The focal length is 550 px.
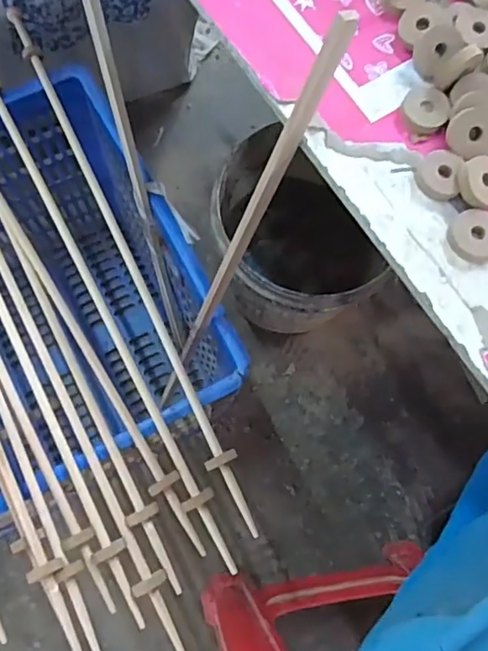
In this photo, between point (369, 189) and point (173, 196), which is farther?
point (173, 196)

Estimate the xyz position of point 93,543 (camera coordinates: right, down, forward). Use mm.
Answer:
(-151, 219, 554)

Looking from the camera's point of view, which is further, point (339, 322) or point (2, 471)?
point (339, 322)

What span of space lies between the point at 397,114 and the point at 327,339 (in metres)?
0.64

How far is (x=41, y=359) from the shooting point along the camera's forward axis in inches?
23.38

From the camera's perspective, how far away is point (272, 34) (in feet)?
1.38

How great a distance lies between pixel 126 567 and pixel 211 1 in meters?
0.51

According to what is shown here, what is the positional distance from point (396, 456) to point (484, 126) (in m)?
0.71

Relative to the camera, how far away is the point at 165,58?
1.03m

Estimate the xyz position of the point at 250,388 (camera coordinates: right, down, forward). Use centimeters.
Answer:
(1.2, 11.4, 100.7)

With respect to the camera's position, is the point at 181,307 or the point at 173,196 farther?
the point at 173,196

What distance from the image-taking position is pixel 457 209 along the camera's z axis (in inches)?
15.66

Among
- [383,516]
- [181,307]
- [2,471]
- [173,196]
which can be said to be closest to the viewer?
[2,471]

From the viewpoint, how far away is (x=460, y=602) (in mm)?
417

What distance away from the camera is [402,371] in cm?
101.4

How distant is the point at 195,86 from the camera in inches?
43.99

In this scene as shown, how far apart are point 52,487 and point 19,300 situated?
20.5cm

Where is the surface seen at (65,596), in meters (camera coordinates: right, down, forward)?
(-0.173, 0.262, 0.534)

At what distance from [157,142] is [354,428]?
66.8 centimetres

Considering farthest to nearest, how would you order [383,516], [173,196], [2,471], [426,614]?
[173,196] → [383,516] → [2,471] → [426,614]

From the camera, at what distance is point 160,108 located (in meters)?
1.13

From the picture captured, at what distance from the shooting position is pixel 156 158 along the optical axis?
109.3cm

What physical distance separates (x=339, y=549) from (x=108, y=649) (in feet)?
1.33
